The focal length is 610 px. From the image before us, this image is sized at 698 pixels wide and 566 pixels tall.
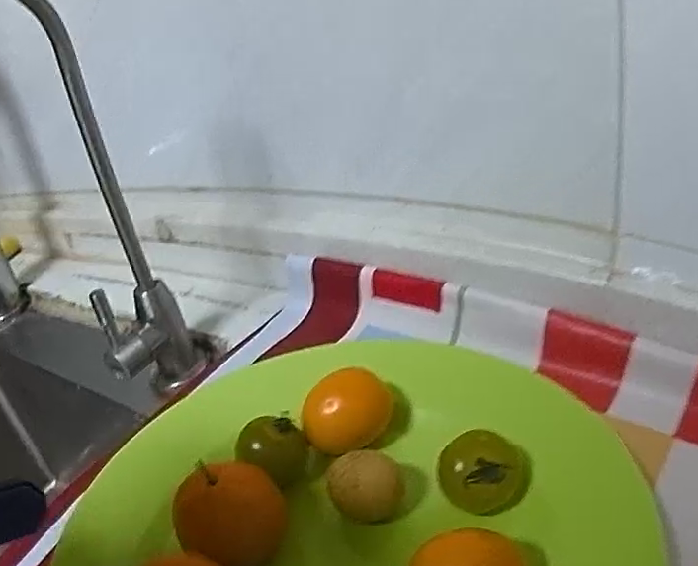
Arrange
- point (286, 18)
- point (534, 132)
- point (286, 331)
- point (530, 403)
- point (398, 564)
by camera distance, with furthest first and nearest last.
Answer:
point (286, 331) → point (286, 18) → point (534, 132) → point (530, 403) → point (398, 564)

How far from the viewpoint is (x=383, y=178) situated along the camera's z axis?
319mm

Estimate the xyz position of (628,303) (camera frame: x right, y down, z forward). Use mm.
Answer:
(121, 4, 247)

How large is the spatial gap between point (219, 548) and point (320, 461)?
64 mm

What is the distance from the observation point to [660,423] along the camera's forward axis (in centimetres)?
22.9

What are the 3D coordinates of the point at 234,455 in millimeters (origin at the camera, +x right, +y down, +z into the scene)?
(-48, 69, 241)

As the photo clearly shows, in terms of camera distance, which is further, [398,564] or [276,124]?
[276,124]

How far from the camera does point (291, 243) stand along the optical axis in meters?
0.362

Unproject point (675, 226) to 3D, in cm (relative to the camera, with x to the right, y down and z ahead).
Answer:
(13.6, -3.2, 23.4)

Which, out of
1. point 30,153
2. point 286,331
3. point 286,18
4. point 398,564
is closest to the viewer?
point 398,564

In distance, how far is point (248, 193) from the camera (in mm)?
385

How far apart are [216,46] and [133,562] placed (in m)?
0.279

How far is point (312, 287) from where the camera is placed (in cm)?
34.8

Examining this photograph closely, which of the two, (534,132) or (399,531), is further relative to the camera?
(534,132)

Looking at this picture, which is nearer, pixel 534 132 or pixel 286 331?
pixel 534 132

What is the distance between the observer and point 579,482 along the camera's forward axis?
0.625 ft

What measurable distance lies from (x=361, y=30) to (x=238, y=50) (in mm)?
84

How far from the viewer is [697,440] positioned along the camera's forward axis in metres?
0.217

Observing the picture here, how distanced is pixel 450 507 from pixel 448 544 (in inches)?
1.72

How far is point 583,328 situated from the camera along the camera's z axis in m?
0.259

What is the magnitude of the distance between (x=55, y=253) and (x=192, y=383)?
0.324m

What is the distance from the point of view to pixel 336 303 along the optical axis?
0.340 meters

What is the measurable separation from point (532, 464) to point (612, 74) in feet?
0.523
